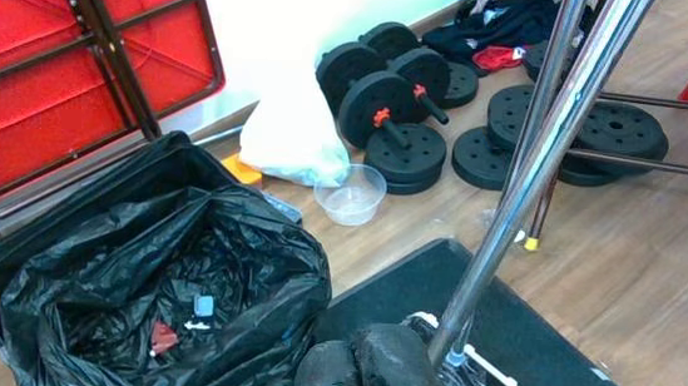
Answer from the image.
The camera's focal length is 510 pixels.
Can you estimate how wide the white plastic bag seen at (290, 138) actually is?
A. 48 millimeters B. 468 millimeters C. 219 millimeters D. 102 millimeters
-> C
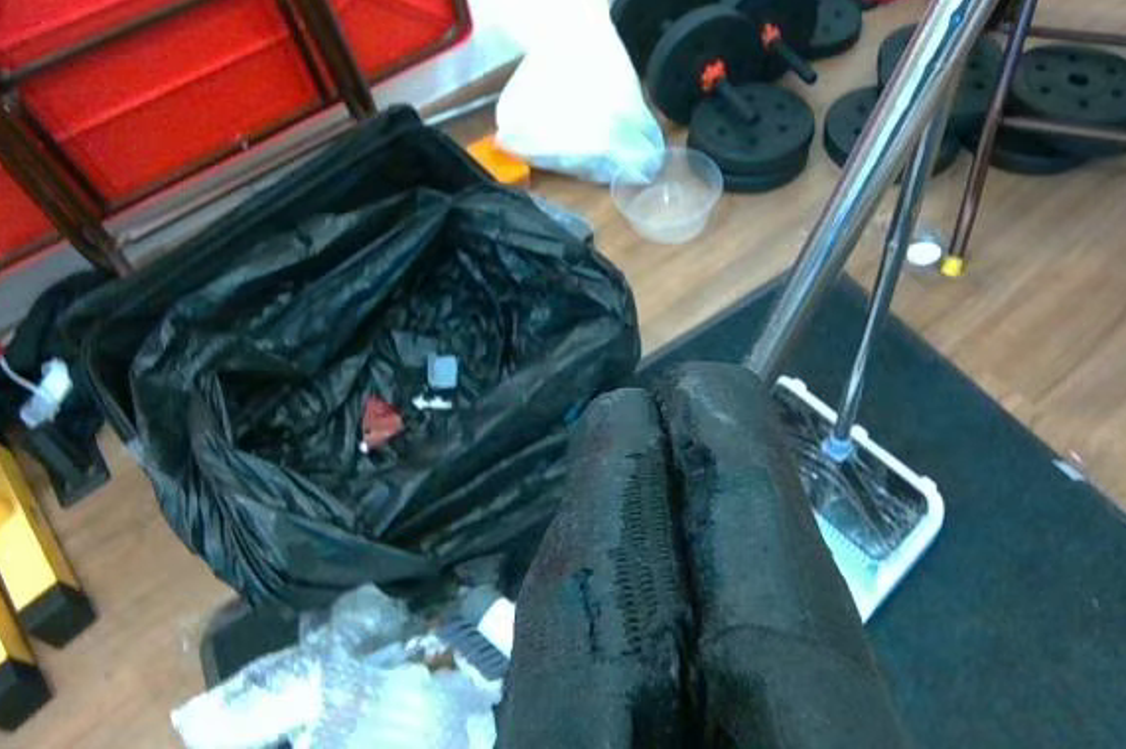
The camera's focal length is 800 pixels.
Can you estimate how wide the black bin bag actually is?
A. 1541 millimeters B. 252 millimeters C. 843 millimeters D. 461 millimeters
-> D
